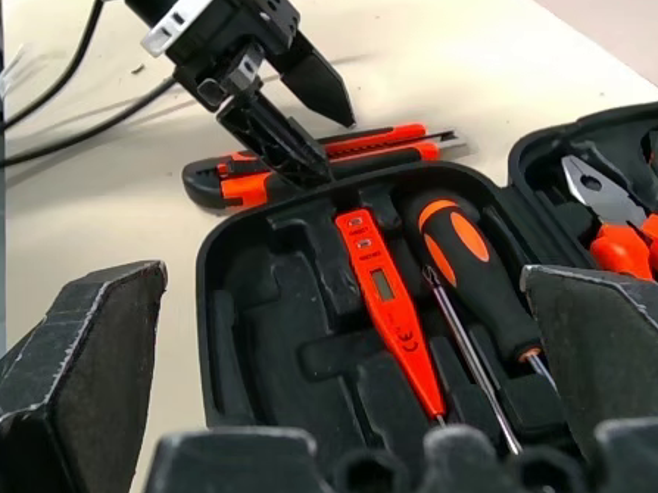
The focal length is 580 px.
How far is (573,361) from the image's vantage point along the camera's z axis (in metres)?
0.087

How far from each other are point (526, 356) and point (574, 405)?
13.8 centimetres

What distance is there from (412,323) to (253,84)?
5.11 inches

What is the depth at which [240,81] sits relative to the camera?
262mm

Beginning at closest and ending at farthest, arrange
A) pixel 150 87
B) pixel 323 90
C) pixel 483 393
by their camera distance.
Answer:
1. pixel 483 393
2. pixel 323 90
3. pixel 150 87

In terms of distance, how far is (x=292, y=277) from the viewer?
0.267 meters

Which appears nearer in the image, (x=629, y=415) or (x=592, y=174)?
(x=629, y=415)

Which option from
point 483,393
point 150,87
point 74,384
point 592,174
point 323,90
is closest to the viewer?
point 74,384

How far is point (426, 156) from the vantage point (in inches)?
12.40

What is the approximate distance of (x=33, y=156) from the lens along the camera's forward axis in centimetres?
35.6

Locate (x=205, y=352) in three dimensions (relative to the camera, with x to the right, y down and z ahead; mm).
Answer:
(-47, 40, 219)

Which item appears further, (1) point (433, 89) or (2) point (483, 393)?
(1) point (433, 89)

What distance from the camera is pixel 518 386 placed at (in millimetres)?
207

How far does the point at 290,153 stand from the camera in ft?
0.934

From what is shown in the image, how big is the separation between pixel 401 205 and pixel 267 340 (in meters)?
0.091

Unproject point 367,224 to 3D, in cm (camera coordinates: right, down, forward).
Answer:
(1.7, -1.0, 26.5)

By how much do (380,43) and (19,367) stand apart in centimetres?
38.2

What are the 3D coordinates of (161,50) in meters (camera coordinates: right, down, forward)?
(-0.072, -0.084, 0.250)

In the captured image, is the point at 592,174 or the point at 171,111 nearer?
the point at 592,174

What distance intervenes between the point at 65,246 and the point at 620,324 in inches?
11.35

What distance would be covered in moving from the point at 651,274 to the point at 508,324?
0.059 meters

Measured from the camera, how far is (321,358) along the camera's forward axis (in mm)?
241

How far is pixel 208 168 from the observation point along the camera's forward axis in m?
0.313
